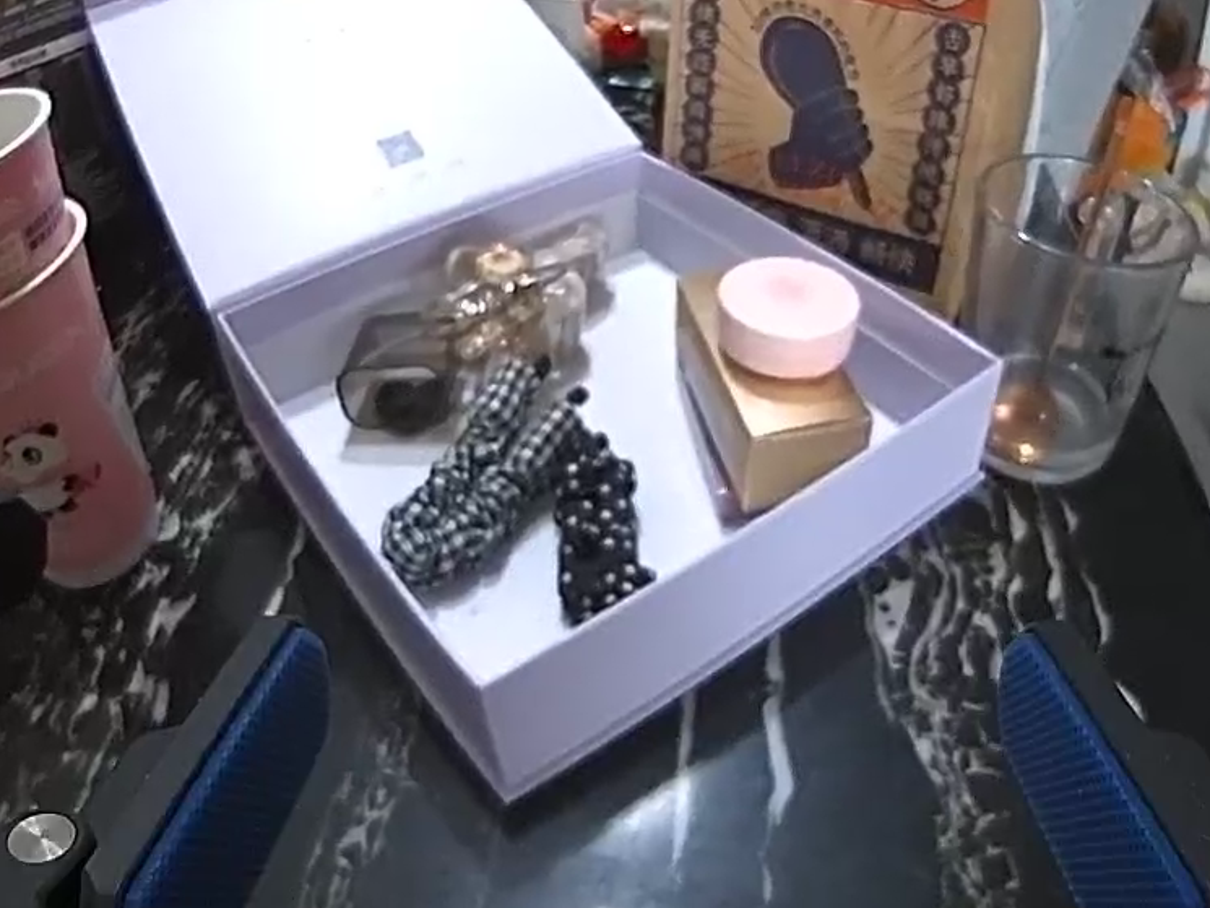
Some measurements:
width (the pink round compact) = 4.7 centimetres.
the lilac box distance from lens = 45.1 centimetres.
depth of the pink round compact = 33.7 centimetres.
